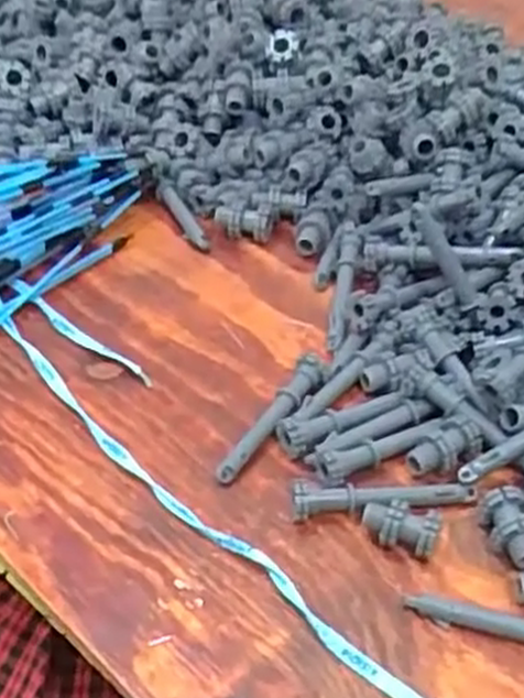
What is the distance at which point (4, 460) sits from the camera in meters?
0.485

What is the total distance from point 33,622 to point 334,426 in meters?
0.331

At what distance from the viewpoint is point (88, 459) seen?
0.482 m

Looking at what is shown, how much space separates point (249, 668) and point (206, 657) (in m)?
0.021

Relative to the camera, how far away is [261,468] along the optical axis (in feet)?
1.559

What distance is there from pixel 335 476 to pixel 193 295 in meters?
0.190

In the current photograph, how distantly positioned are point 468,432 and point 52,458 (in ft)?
0.745

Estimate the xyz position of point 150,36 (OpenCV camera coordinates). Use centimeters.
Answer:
(-8.9, -24.0, 75.1)

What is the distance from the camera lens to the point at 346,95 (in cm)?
66.5

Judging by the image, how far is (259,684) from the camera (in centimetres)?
37.6

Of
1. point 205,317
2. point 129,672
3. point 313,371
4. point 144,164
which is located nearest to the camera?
point 129,672

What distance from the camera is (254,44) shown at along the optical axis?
0.700 metres

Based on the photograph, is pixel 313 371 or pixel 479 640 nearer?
pixel 479 640

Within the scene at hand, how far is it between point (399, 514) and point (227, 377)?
0.153m

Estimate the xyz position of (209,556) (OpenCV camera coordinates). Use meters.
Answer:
(-0.026, 0.104, 0.428)

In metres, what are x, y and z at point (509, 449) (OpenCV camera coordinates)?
(0.128, 0.053, 0.456)

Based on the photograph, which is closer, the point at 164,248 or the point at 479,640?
the point at 479,640

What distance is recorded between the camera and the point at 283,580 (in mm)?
412

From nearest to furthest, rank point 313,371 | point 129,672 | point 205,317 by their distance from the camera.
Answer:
point 129,672
point 313,371
point 205,317

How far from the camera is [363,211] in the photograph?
62.9 centimetres

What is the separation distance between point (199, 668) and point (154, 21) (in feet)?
1.851

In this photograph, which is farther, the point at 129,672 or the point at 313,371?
the point at 313,371

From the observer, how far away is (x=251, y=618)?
40.3cm
